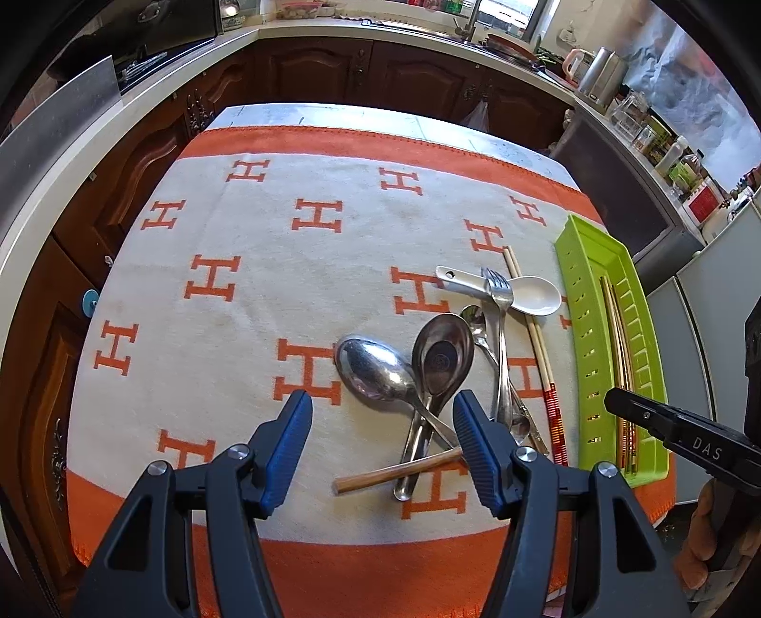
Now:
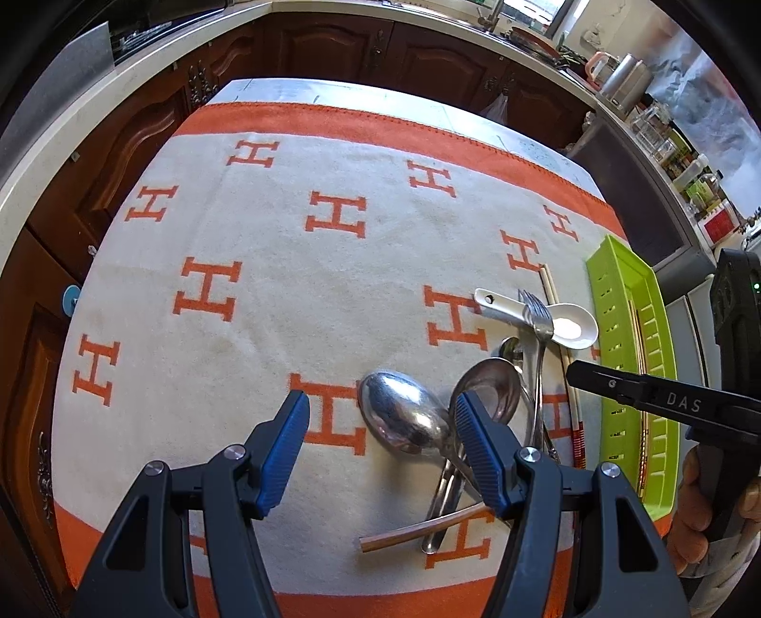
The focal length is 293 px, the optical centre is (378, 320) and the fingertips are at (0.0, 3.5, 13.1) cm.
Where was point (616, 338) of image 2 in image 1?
[584, 306]
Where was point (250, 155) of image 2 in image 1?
[246, 172]
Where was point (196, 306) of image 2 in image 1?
[203, 291]
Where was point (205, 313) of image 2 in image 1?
[210, 296]
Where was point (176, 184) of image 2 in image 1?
[184, 198]
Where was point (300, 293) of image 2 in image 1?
[287, 277]
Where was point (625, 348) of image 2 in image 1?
[593, 314]
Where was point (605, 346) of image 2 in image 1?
[575, 315]
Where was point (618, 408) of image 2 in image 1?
[591, 369]
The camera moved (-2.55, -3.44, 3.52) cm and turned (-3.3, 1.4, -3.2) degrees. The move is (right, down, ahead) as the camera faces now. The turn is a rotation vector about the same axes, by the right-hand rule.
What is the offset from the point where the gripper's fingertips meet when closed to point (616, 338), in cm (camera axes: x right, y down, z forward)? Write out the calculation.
Match in image 1: (584, 306)
Lens distortion: too large to triangulate
Depth: about 21.1 cm
Right of the camera: about 22.7 cm
Down from the camera: about 1.7 cm
From the fingertips = (right, down, depth) - fingertips = (22.7, 1.7, 21.1) - (0.0, 3.5, 13.1) = (22.7, -1.8, 8.0) cm
Would the fingertips close on that exact spot? no
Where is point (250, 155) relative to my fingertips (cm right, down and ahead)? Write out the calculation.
Match in image 1: (246, 172)
Lens distortion: too large to triangulate
Depth: about 23.1 cm
Right of the camera: about -12.4 cm
Down from the camera: about -16.1 cm
From the fingertips = (right, down, depth) - fingertips = (-12.4, -16.1, 23.1) - (0.0, 3.5, 13.1) = (-12.4, -19.6, 10.0) cm
Would the fingertips close on that exact spot? no
